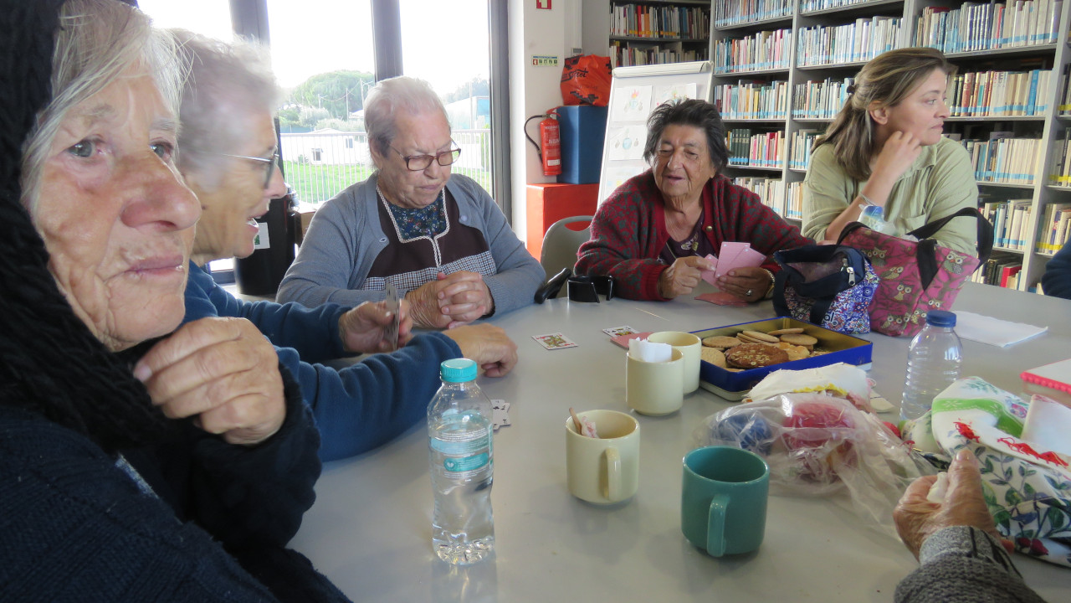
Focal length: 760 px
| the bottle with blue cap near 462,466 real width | 6.2cm. |
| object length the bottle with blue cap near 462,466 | 20.6cm. |
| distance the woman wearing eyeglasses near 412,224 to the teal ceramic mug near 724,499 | 124.5cm. |
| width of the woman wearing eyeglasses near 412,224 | 53.1cm. |
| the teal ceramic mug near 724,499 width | 8.1cm. |
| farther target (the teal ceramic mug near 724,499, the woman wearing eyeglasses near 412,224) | The woman wearing eyeglasses. |
